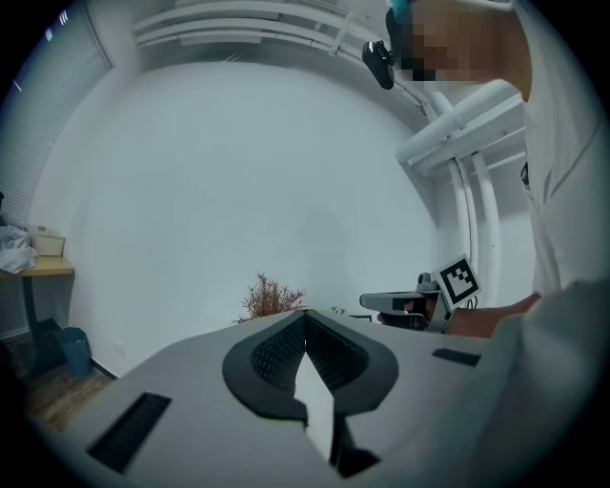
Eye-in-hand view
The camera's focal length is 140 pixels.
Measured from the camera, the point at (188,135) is 21.3 in away.
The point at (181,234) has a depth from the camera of 20.1 in.
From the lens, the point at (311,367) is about 17.0 in away.
